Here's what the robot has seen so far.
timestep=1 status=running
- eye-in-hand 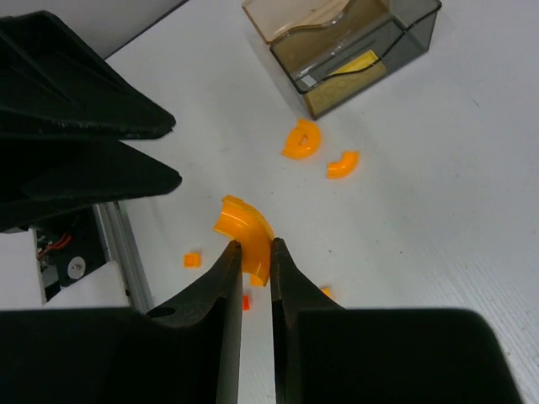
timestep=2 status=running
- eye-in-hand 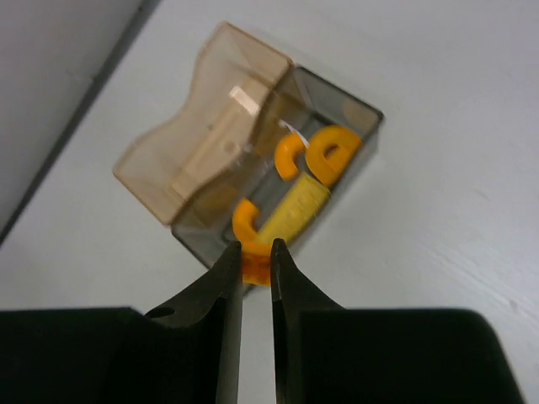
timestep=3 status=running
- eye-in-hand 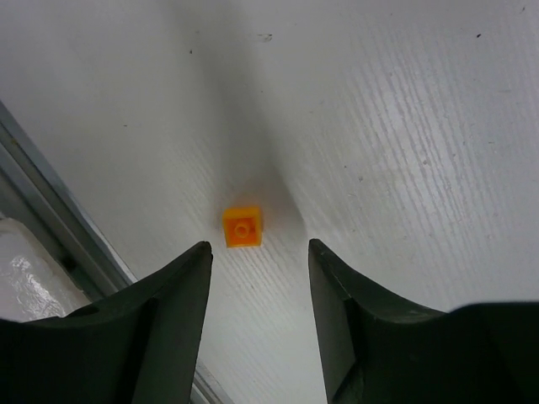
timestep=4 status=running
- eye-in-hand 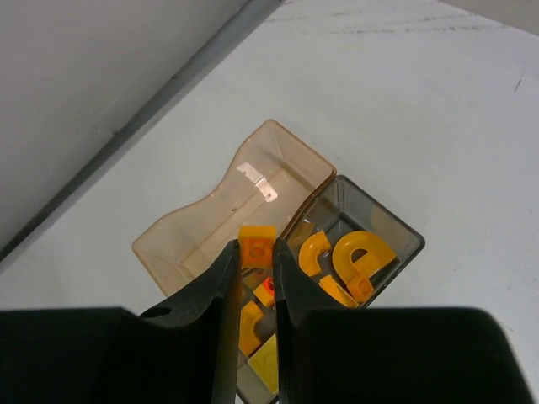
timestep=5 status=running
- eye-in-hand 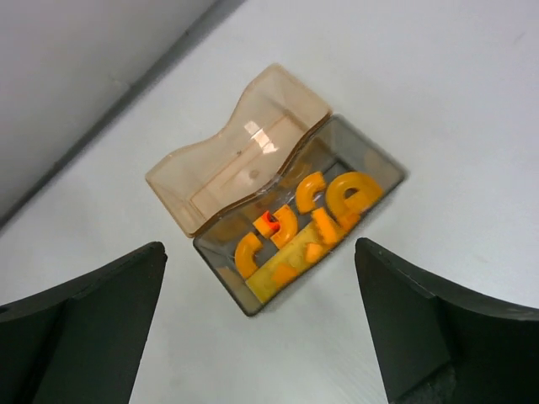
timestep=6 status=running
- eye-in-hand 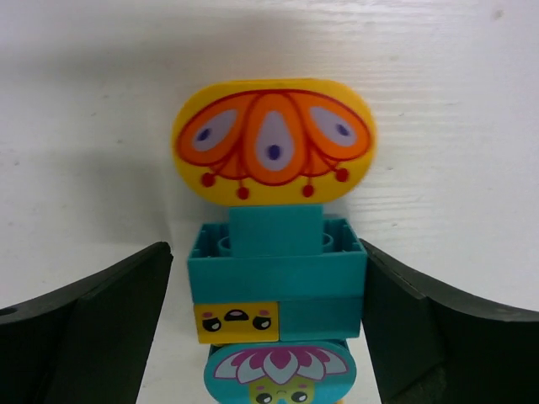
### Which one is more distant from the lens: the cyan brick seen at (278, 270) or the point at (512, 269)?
the point at (512, 269)

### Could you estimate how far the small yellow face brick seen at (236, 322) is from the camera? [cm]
12.6 cm

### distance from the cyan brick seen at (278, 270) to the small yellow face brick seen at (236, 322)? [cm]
2.7 cm

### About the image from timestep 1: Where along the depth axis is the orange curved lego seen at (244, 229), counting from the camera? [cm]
14.5 cm

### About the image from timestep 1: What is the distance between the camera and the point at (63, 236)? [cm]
45.8 cm

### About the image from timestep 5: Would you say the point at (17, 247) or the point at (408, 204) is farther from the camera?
the point at (17, 247)

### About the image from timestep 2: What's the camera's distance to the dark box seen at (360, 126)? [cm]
26.1 cm

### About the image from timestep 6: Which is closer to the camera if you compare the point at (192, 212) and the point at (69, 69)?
the point at (69, 69)

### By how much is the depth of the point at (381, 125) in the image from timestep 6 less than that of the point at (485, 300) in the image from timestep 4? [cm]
12.5 cm

